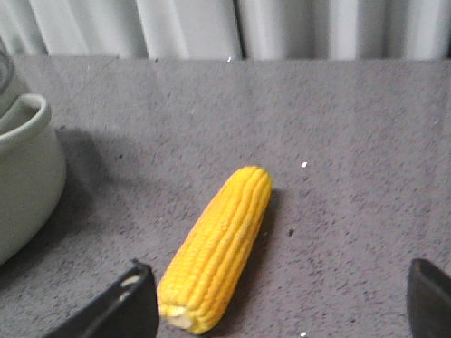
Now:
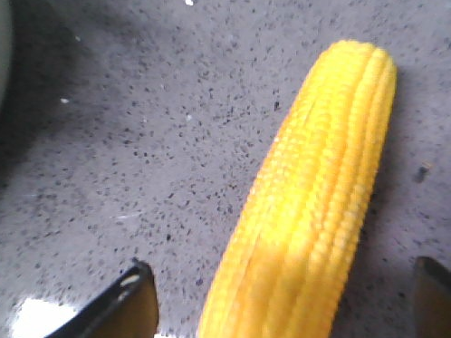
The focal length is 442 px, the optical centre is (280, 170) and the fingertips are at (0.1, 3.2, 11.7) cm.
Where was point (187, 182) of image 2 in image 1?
[156, 247]
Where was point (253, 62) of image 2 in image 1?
[200, 192]
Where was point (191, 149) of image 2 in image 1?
[160, 232]
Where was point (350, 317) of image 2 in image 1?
[250, 301]
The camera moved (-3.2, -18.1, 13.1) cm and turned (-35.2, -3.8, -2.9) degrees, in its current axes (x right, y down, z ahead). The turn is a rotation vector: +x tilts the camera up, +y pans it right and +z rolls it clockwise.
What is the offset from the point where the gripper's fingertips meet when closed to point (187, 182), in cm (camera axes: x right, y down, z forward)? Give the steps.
In image 1: (156, 247)
Lens distortion: small
Without the rotation = (156, 247) rotated by (35.2, 3.8, 2.9) degrees = (181, -45)
Shift in y = -45 - 182 = -227 px
Pixels from centre = -45 - 170 = -215 px
Depth = (focal length * move down - pixels from centre * move ahead) / shift = (442 * (-18.1) - (-215) * 13.1) / (-227) = (-8000.2 - (-2816.5)) / (-227) = -5183.7 / (-227) = 22.8 cm
Right of the camera = (x - centre x) * depth / focal length = (187 - 280) * 22.8 / 442 = -4.8 cm
Down from the camera = (y - centre y) * depth / focal length = (182 - 170) * 22.8 / 442 = 0.6 cm
From the fingertips = (right, down, depth) - fingertips = (-4.8, 0.6, 22.8) - (0.1, 3.2, 11.7) = (-4.9, -2.6, 11.1) cm
Between the fingers? no
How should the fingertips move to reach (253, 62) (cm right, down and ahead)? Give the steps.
In image 1: (200, 192)
Lens distortion: small
Without the rotation = (200, 192) rotated by (35.2, 3.8, 2.9) degrees = (226, -113)
Shift in y = -113 - 62 = -175 px
Pixels from centre = -113 - 170 = -283 px
Depth = (focal length * move down - pixels from centre * move ahead) / shift = (442 * (-18.1) - (-283) * 13.1) / (-175) = (-8000.2 - (-3707.3)) / (-175) = -4292.9 / (-175) = 24.5 cm
Right of the camera = (x - centre x) * depth / focal length = (253 - 280) * 24.5 / 442 = -1.5 cm
Down from the camera = (y - centre y) * depth / focal length = (62 - 170) * 24.5 / 442 = -6.0 cm
From the fingertips = (right, down, depth) - fingertips = (-1.5, -6.0, 24.5) - (0.1, 3.2, 11.7) = (-1.6, -9.2, 12.8) cm
Between the fingers? no
